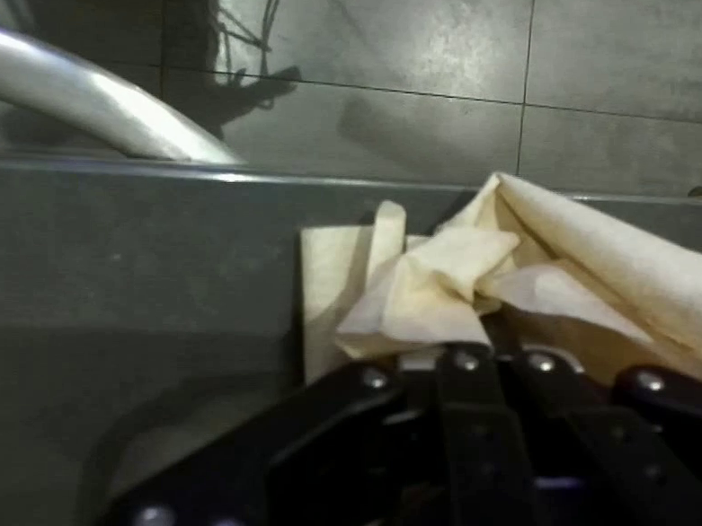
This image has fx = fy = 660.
Operator: How far from the camera would you say the spot at pixel [661, 482] is (cm)? Reply in plain English.
Robot: It's 8.7 centimetres away.
Operator: I need the depth offset of the spot at pixel [119, 63] relative to the spot at pixel [100, 427], please. (in cm) Reply in plain English.
Robot: The spot at pixel [119, 63] is 73.2 centimetres farther back.
Operator: Guess how far the spot at pixel [49, 386] is from the lens. (in cm) Reply in plain English.
Robot: Roughly 15.2 centimetres.
Operator: Tell me which of the spot at pixel [447, 97] and the spot at pixel [22, 213] sits nearer to the lens. Reply in plain English.
Robot: That would be the spot at pixel [22, 213].
Operator: dist the spot at pixel [49, 386] to the spot at pixel [100, 427] (cm)? Reply in plain English.
Robot: They're about 1.5 centimetres apart.
Operator: From this vantage point, how far off is the spot at pixel [119, 248] (cm)? Reply in plain English.
Robot: 15.2 centimetres, roughly.
